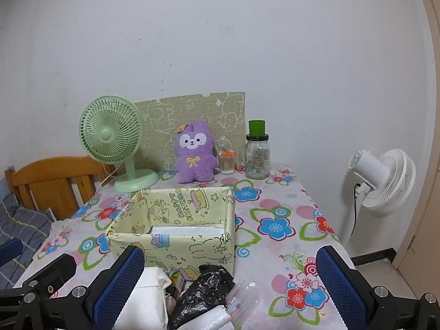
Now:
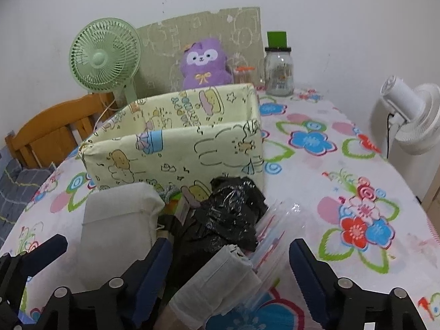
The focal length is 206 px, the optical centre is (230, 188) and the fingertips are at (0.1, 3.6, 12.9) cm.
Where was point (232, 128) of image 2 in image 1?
[212, 239]
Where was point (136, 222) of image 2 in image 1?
[154, 292]
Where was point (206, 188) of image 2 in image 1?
[195, 270]
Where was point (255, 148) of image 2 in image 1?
[227, 250]
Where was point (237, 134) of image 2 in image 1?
[216, 242]
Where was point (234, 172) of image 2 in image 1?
[214, 262]
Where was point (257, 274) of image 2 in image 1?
[230, 322]
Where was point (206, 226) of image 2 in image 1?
[196, 296]
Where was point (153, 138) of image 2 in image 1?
[163, 240]
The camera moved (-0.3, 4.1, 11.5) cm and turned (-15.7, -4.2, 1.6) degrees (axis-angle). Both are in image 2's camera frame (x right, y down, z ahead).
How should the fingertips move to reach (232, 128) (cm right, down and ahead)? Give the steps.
Match in image 1: (212, 239)
Lens distortion: small
Without the rotation = (212, 239) rotated by (15.7, 4.2, -1.6) degrees = (228, 182)
Disparity in y = 182 − 128 = 54 px
Pixels from centre = 182 − 188 = -6 px
Depth = (focal length × move down − pixels from centre × move ahead) ÷ disparity = (206 × 4.1 − (-6) × 11.5) ÷ 54 = (844.6 − (-69)) ÷ 54 = 913.6 ÷ 54 = 16.9 cm
Right of the camera ≈ 0.2 cm
Down from the camera ≈ -5.1 cm
Offset = (right, down, depth) − fingertips = (0.2, -5.1, 16.9) − (0.1, 3.6, 12.9) = (0.1, -8.7, 4.0) cm
Would closing now pinch that exact spot? no
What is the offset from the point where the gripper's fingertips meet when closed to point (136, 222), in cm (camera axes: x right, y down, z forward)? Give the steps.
Match in image 1: (154, 292)
Lens distortion: too large to triangulate
Estimated depth ≈ 14.6 cm
Right of the camera ≈ -7.2 cm
Down from the camera ≈ 2.6 cm
Offset = (right, down, depth) − fingertips = (-7.2, 2.6, 14.6) − (0.1, 3.6, 12.9) = (-7.3, -1.0, 1.7) cm
Would closing now pinch that exact spot? no
